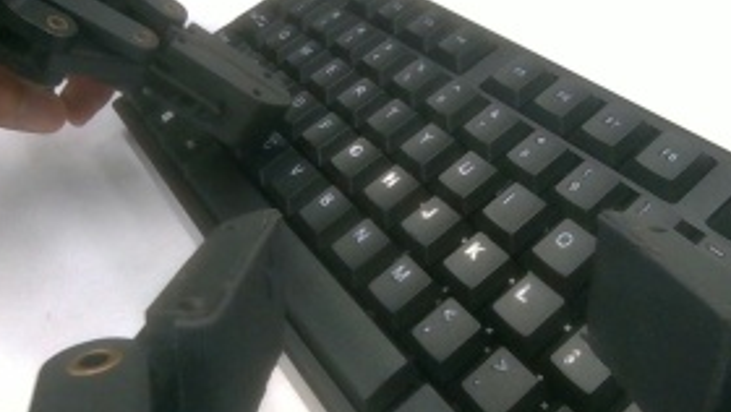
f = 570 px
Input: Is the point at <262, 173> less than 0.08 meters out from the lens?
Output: no
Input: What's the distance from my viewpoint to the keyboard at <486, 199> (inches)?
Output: It's 6.6 inches away.
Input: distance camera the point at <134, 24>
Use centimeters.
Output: 17.6 centimeters.
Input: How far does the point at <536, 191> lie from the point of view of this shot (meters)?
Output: Roughly 0.163 meters from the viewpoint.
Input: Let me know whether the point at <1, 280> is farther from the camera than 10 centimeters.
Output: yes
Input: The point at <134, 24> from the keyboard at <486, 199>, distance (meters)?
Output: About 0.119 meters, straight-line.
